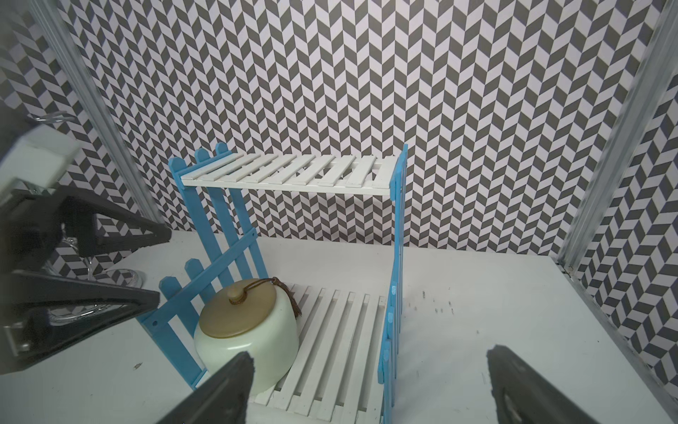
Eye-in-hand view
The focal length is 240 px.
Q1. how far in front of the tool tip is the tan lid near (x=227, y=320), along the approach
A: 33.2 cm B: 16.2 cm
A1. B

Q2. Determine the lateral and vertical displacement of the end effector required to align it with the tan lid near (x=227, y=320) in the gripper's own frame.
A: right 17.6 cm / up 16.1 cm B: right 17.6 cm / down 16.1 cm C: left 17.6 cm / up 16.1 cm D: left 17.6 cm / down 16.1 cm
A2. D

